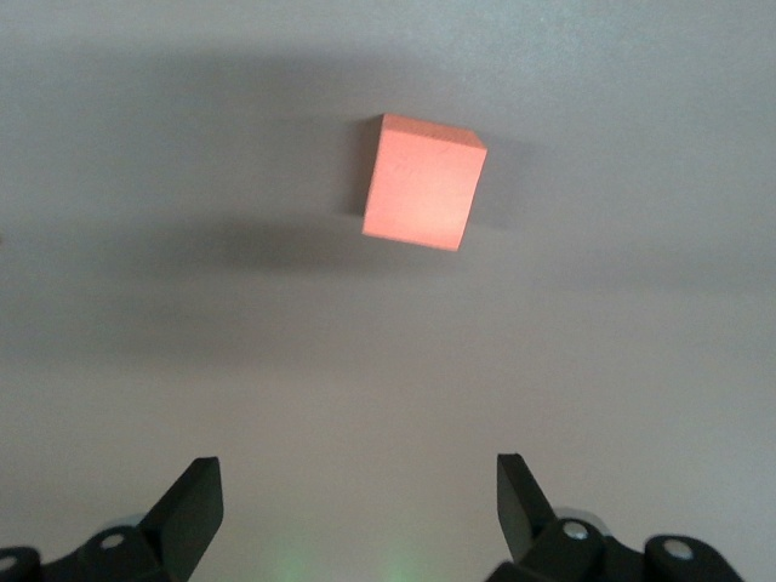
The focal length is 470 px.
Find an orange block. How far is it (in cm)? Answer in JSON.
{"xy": [429, 163], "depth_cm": 25.8}
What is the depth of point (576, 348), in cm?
38.4
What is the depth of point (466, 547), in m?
0.514
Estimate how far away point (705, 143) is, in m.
0.305
